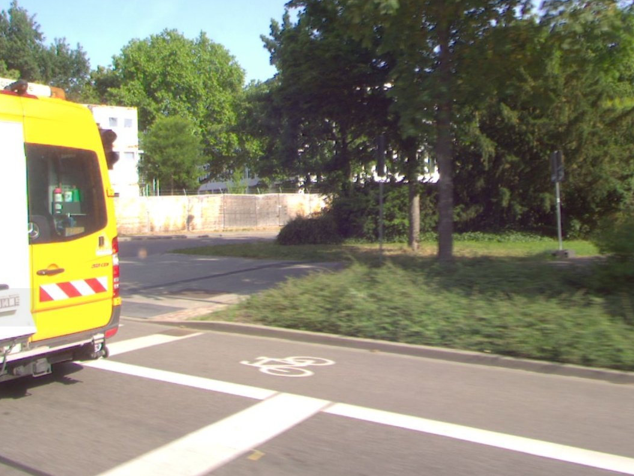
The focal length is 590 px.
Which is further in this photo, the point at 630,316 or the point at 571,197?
the point at 571,197

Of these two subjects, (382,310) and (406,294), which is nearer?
(382,310)

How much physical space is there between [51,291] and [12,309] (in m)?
0.53

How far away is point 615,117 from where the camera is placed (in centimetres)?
2205

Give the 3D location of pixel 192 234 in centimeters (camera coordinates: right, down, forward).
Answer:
(-725, -18, 3445)

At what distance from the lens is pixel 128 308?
219 inches

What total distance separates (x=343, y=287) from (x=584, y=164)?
59.8 ft

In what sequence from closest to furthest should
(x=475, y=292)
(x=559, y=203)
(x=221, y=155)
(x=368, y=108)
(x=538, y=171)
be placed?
(x=475, y=292) → (x=368, y=108) → (x=538, y=171) → (x=559, y=203) → (x=221, y=155)

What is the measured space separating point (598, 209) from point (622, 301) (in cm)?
1612

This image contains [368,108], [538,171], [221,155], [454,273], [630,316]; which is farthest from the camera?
[221,155]

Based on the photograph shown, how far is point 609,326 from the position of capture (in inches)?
236

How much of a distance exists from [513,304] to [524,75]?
3461mm

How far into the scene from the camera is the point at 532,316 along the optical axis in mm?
6445

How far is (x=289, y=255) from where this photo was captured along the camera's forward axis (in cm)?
1957

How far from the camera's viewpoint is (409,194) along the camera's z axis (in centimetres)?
2281

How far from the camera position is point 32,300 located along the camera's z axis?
4743 millimetres

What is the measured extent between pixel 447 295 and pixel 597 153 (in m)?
16.2

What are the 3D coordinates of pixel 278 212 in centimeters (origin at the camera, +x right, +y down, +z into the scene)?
(-264, -168, 4006)

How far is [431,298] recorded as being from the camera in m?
7.41

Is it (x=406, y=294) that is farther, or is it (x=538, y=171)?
(x=538, y=171)

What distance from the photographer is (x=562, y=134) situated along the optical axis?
22.4 m

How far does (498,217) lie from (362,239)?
5.56 meters

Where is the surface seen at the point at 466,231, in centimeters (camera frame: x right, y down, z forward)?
(625, -27, 2445)
